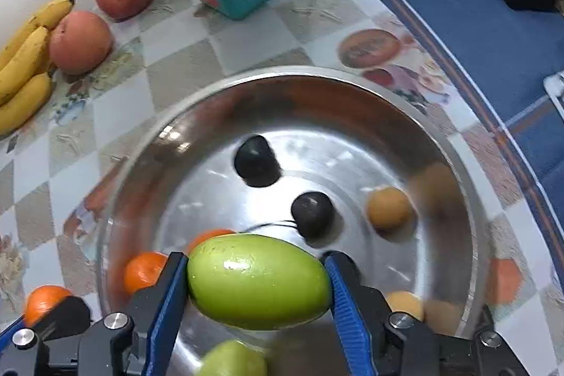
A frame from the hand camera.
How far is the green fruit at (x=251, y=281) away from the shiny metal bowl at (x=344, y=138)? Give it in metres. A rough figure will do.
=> About 0.13 m
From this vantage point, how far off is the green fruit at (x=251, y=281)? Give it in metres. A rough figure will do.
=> About 0.10 m
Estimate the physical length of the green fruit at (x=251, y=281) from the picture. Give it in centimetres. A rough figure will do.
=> About 5 cm
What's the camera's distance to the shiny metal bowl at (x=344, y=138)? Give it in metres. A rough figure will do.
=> About 0.20 m
